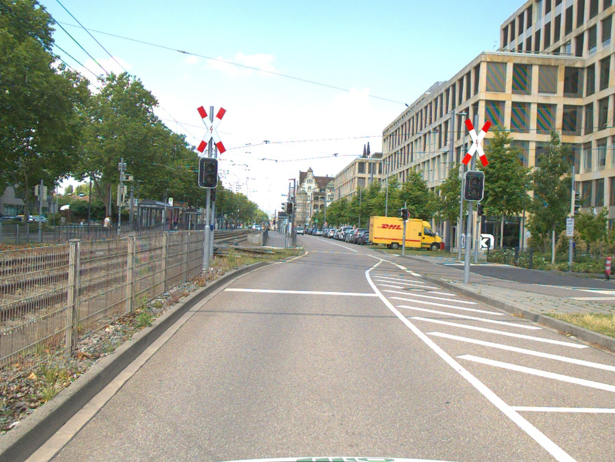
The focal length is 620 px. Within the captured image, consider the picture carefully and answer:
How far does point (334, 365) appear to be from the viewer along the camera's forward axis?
6.83 metres

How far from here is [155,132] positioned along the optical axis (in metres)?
78.2

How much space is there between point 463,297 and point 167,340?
8053 mm

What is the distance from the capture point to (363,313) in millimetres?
11037

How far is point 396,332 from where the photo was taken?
8.93 m

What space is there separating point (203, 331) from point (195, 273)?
622 cm

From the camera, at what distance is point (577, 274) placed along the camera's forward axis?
961 inches

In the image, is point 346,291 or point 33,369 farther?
point 346,291

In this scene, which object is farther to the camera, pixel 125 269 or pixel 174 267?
pixel 174 267

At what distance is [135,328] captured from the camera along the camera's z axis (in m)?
8.26

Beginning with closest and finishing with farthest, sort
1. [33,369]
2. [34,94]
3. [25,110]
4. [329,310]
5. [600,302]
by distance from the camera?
1. [33,369]
2. [329,310]
3. [600,302]
4. [34,94]
5. [25,110]

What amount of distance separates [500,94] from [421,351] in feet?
197

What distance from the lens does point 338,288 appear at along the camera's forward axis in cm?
1509

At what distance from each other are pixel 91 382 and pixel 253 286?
9682mm

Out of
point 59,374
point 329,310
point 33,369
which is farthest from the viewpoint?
point 329,310

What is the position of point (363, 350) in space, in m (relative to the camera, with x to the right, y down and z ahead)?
(0.69, 1.39, 7.64)

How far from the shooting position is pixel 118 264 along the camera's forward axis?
7.92 meters

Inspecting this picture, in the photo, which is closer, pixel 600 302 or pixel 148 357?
pixel 148 357

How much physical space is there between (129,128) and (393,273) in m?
60.8

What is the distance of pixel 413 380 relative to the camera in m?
6.18

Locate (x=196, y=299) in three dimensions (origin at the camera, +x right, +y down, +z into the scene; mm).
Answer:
(-2059, 1210, 11538)

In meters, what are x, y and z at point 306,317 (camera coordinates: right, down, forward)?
(-0.02, 1.36, 10.21)

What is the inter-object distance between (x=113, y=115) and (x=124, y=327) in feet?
250
